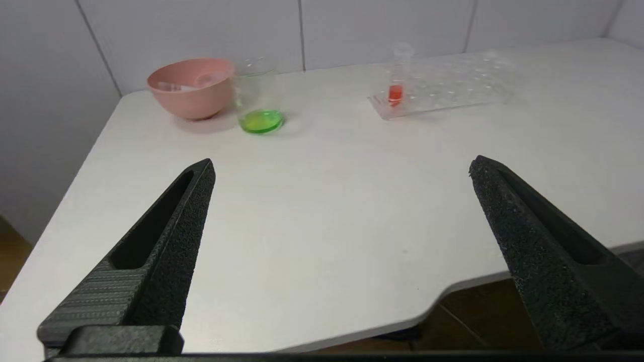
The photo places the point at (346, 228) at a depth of 38.9 cm.
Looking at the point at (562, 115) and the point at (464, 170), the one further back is the point at (562, 115).
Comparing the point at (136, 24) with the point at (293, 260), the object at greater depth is the point at (136, 24).
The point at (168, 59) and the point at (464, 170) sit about 60.8 cm from each other.
